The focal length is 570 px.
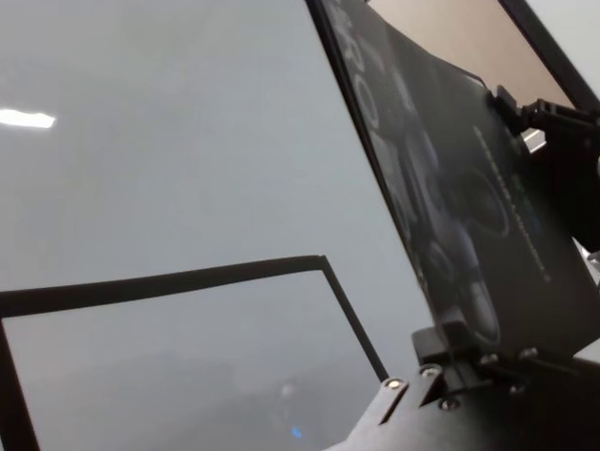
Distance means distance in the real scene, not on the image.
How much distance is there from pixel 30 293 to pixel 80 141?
0.418ft

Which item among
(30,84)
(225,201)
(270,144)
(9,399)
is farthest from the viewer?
(270,144)

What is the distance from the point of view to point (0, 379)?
0.922 ft

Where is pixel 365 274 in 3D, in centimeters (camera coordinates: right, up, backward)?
(6.5, -4.8, -56.4)

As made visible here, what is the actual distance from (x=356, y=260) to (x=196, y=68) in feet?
0.79

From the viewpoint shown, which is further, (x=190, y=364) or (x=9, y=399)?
(x=190, y=364)

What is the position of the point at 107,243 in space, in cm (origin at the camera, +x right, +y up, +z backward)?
(-12.3, -1.2, -36.8)

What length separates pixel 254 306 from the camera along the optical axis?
0.43m

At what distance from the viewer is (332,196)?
0.60 metres

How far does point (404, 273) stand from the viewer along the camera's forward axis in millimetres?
619

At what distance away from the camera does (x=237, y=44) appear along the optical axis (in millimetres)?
633

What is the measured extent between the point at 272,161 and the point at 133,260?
0.705 ft

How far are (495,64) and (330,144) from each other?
1.06m

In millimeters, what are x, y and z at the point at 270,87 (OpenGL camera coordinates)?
(-32, 151, -632)

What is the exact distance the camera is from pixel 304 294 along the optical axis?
47.8cm

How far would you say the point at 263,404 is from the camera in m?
0.38

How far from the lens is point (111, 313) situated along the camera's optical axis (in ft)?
1.12

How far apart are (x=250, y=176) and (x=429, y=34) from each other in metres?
1.27

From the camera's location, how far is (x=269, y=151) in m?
0.56

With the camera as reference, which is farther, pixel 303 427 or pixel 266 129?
pixel 266 129

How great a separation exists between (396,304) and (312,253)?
114 mm

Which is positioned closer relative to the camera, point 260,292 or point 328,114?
point 260,292

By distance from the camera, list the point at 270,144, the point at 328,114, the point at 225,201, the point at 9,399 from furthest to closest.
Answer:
1. the point at 328,114
2. the point at 270,144
3. the point at 225,201
4. the point at 9,399
